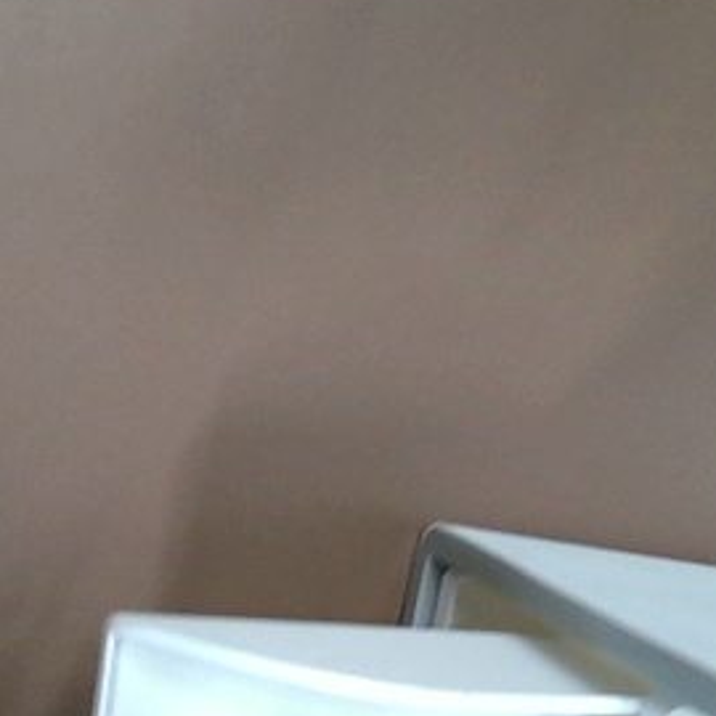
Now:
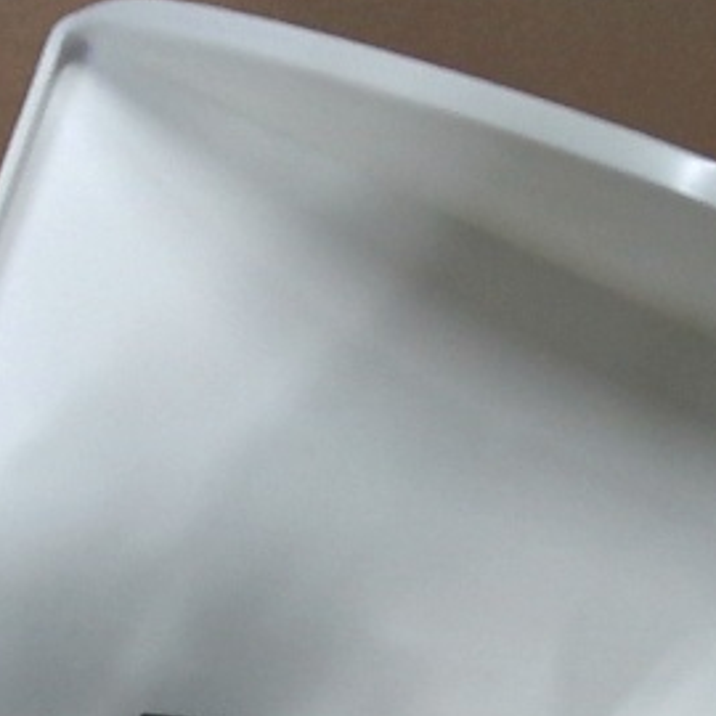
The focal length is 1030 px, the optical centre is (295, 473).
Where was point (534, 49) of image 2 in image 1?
[263, 398]
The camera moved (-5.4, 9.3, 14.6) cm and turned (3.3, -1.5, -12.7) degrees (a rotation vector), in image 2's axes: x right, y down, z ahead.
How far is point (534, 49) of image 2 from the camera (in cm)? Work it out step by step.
In image 1: (263, 398)
Lens distortion: small
Corrected for the turn = (263, 398) rotated by (-3.3, 1.5, 12.7) degrees = (300, 455)
Parallax in y = 455 − 49 = 406 px
Pixels from centre = 455 − 473 = -18 px
Depth = (focal length × move down − pixels from centre × move ahead) / parallax = (1030 × 9.3 − (-18) × 14.6) / 406 = (9579 − (-262.8)) / 406 = 9841.8 / 406 = 24.2 cm
